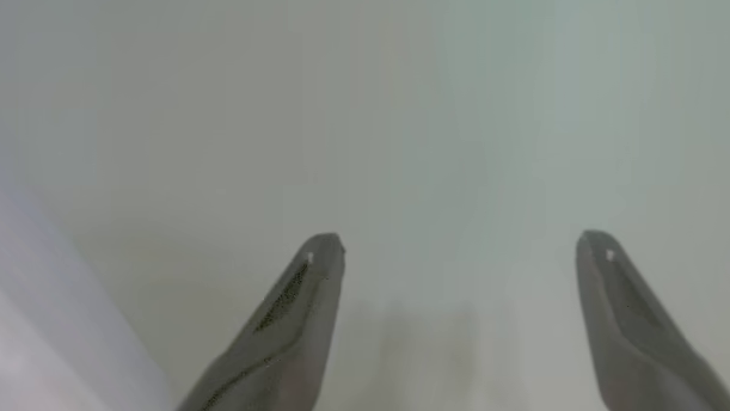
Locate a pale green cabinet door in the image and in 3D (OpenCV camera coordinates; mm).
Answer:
(526, 25), at (53, -59, 186)

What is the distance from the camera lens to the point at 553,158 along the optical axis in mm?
219

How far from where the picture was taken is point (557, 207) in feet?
0.77

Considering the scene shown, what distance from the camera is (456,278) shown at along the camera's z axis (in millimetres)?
266

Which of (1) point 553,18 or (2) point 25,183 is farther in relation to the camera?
(2) point 25,183

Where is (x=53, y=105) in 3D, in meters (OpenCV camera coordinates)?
(-0.109, -0.035, 0.225)

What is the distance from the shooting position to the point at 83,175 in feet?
0.80

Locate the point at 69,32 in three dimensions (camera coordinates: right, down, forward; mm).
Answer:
(-95, -56, 205)

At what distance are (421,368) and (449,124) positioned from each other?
0.502ft

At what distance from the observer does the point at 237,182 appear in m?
0.24

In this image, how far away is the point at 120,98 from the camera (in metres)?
0.22

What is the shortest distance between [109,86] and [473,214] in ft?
0.47

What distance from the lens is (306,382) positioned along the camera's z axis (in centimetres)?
8.8

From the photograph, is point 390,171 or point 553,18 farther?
point 390,171

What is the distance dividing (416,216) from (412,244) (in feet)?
0.05

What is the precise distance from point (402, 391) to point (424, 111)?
180 mm

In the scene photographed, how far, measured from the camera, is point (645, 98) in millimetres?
198

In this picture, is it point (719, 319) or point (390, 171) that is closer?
point (390, 171)
